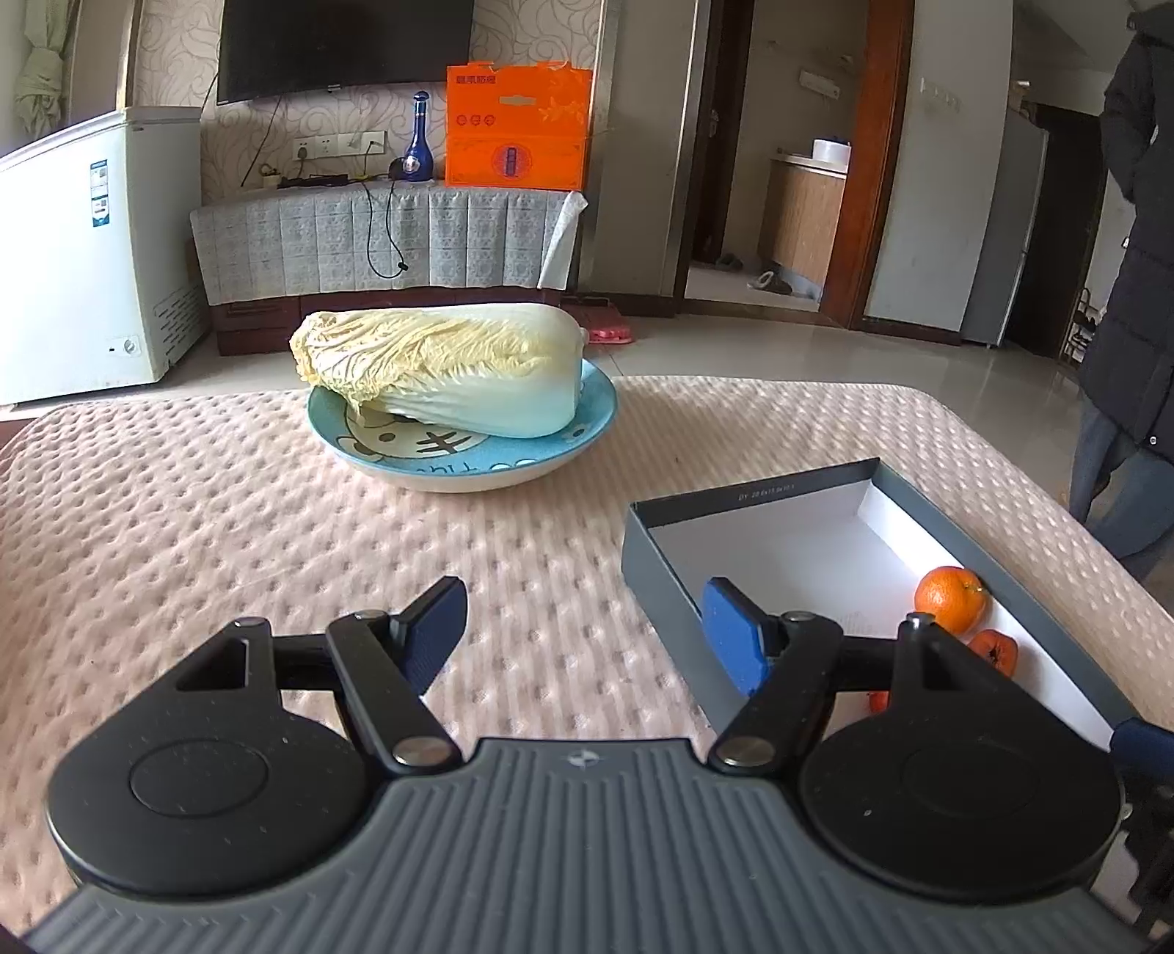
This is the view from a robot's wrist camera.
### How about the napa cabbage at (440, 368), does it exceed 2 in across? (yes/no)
Yes

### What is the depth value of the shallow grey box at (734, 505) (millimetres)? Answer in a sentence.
In camera coordinates, the shallow grey box at (734, 505) has a depth of 274 mm.

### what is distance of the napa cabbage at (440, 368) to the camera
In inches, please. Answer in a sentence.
Relative to the camera, the napa cabbage at (440, 368) sits at a depth of 12.4 in.

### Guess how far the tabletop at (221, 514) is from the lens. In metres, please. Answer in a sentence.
Seen from the camera, the tabletop at (221, 514) lies at a depth of 0.268 m.

